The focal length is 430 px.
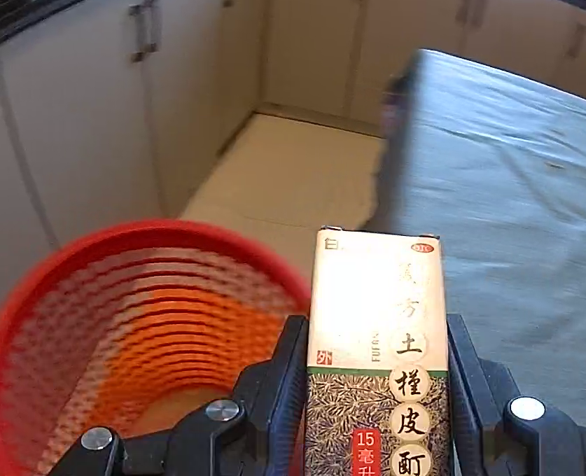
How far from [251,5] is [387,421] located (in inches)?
57.84

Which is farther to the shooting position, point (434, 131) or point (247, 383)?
point (434, 131)

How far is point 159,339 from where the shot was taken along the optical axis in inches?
12.11

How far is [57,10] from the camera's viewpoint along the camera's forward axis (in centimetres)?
55.9

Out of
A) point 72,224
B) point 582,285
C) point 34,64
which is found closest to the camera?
point 582,285

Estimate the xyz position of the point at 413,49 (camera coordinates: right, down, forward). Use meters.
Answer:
(0.405, -0.665, 1.362)

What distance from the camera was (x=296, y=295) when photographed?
0.772 ft

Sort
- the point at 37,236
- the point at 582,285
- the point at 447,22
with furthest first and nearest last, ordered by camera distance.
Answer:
the point at 447,22 > the point at 37,236 > the point at 582,285

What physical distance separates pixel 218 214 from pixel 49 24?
83.5cm

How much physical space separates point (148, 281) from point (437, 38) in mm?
1376

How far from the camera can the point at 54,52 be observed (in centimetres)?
59.9

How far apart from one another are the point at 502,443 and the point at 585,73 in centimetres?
159.8

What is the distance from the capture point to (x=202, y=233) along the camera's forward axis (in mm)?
263

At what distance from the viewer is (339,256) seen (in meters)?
0.111

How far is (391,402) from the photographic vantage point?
92 mm

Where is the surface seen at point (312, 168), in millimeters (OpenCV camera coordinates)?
(67, -247, 1513)

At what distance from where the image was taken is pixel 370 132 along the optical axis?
1656mm

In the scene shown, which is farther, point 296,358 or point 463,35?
point 463,35

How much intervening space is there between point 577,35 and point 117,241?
1.517 m

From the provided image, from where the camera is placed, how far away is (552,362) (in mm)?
209

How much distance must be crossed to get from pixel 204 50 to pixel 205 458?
3.977ft

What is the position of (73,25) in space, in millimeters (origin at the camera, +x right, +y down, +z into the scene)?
(-402, -354, 615)
